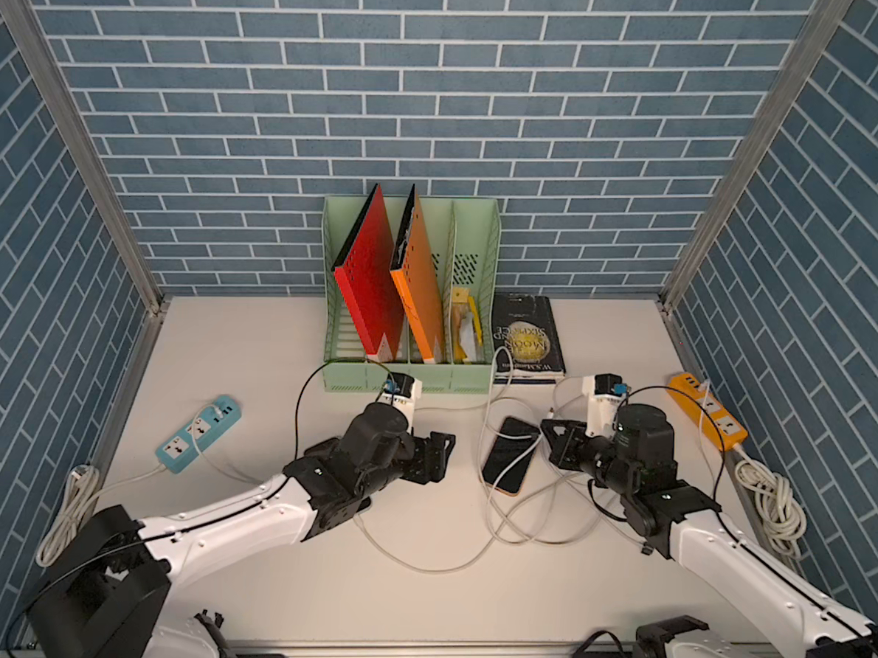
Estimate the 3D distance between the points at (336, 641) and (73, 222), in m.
0.826
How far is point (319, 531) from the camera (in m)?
0.618
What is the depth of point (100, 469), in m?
0.980
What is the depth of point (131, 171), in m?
1.024
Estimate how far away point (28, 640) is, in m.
0.831
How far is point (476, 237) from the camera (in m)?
1.077
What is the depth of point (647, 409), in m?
0.687
